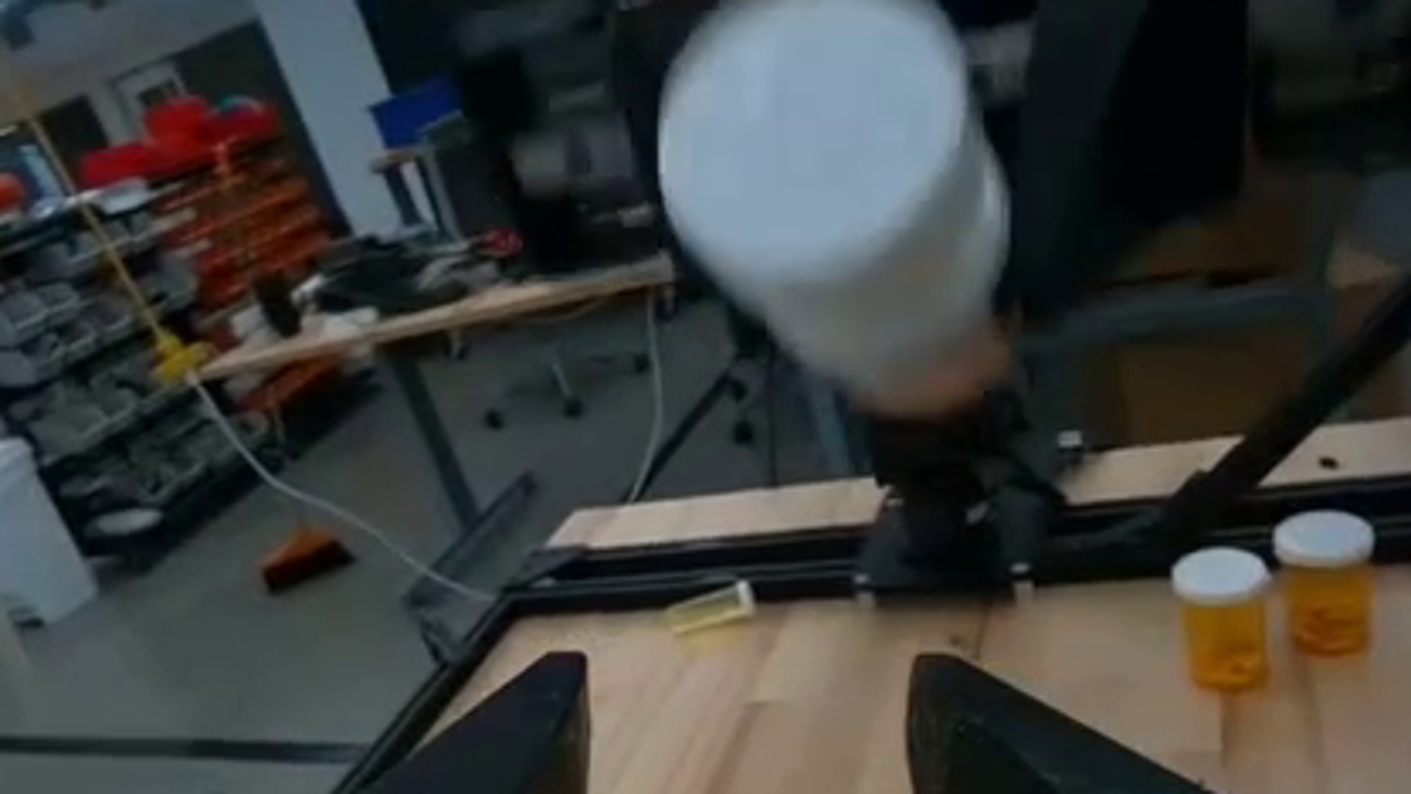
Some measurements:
The true width of the orange plastic vial at (1219, 578) is 4 centimetres.
In real life, the orange plastic vial at (1219, 578) is about 8 centimetres long.
